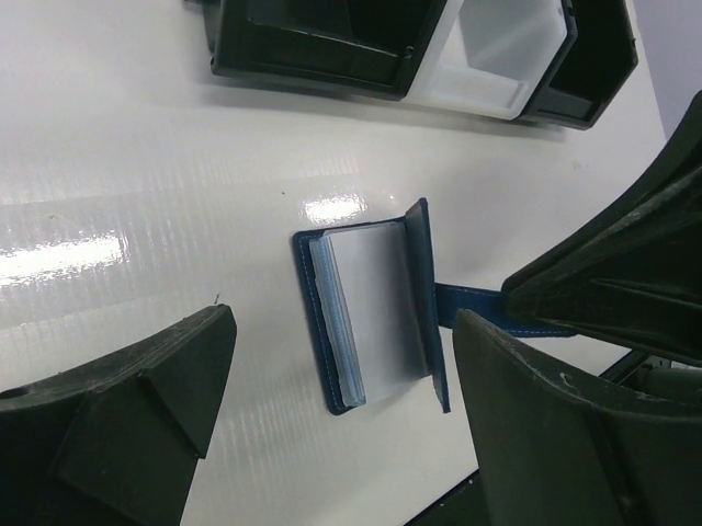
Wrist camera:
Seen from the camera, the point at (604, 247) lies at a depth of 0.170m.
In this image, the depth of the point at (532, 273) is roughly 0.190m.
The z-distance from the camera to the point at (116, 465) is 0.078m.
Comparing the point at (244, 493) and the point at (498, 69), the smaller distance from the camera belongs to the point at (244, 493).
From the viewpoint of this photo, the point at (323, 161) is 0.259m away.
From the lens, the point at (155, 240) is about 0.199m away.
